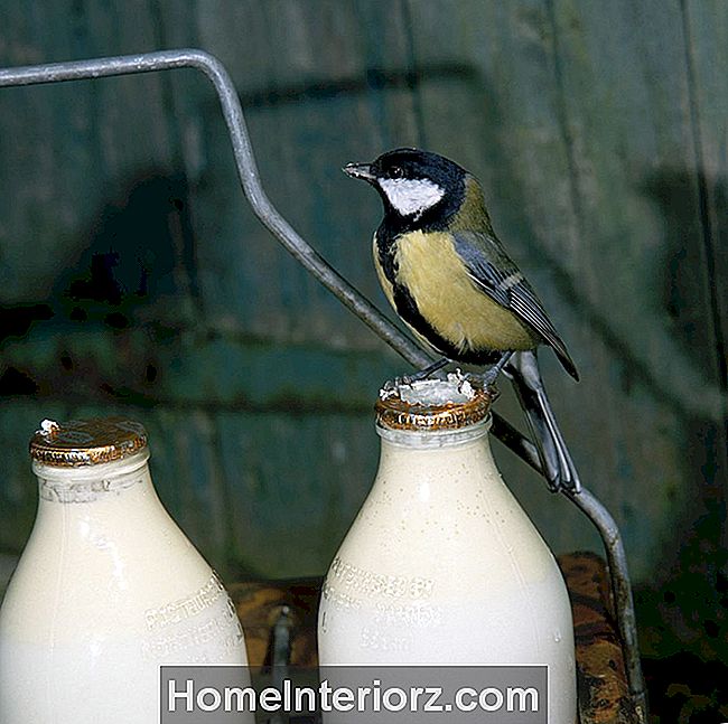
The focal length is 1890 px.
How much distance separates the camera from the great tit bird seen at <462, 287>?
0.627 m or so.
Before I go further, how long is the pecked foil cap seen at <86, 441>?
I'd put the pecked foil cap seen at <86, 441> at 0.035 m.
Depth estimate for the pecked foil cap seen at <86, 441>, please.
0.567 m.
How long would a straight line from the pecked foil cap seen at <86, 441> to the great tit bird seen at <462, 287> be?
0.139 m
